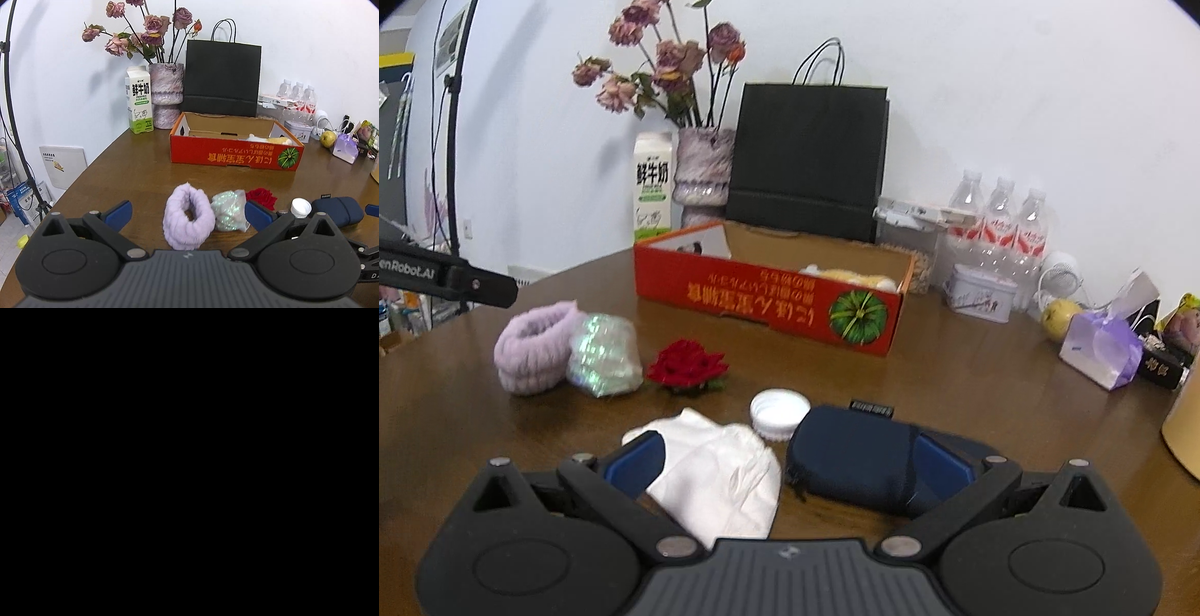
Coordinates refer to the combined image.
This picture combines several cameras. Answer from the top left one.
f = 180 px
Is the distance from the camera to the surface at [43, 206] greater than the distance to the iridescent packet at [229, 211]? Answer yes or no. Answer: Yes
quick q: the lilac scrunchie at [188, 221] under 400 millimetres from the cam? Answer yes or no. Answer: Yes
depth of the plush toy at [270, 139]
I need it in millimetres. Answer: The depth is 409 millimetres.
